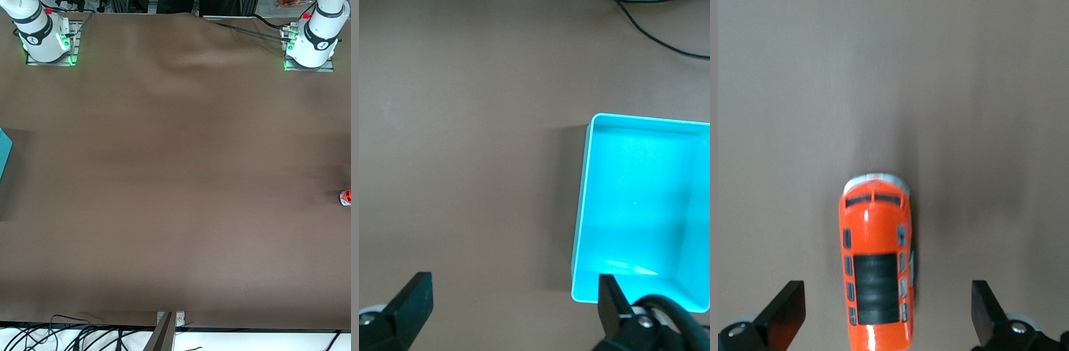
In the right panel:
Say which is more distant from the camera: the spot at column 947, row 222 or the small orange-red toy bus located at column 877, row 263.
spot at column 947, row 222
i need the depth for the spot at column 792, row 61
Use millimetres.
219
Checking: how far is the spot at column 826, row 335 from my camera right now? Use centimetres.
25.0
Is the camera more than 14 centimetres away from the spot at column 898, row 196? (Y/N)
Y
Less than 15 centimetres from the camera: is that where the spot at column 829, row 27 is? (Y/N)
N
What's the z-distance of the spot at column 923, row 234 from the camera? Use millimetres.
237
